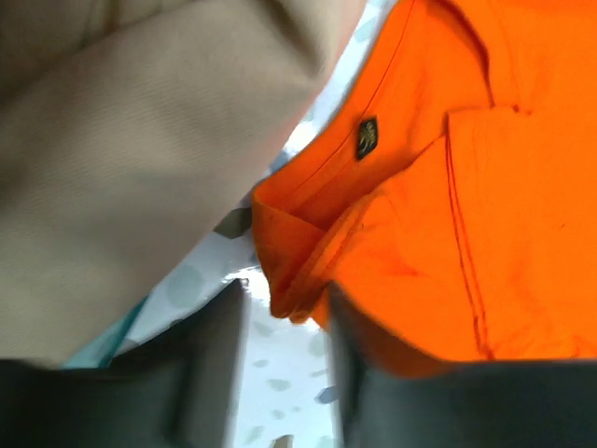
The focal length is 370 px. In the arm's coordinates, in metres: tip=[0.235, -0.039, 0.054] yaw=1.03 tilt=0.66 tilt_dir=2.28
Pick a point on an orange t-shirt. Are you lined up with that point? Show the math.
Orange t-shirt: pixel (454, 233)
Spot straight below the gripper: (284, 286)
Offset right in the picture ≈ 0.110 m
Offset up in the picture ≈ 0.007 m
Picture right, in the arm's axes = (cos(yaw), sin(yaw)) = (cos(1.03), sin(1.03)) = (0.515, 0.857)
Picture up, in the arm's axes = (-sin(yaw), cos(yaw)) = (-0.857, 0.515)
Move = offset right × picture right + offset up × picture up = 0.110 × (0.515, 0.857) + 0.007 × (-0.857, 0.515) = (0.051, 0.098) m
Goal = tip + move = (0.235, -0.039) + (0.051, 0.098) = (0.286, 0.059) m
Distance to move = √(0.051² + 0.098²) = 0.110 m
Lined up (within 0.02 m)? 0.110 ≥ 0.02, so no
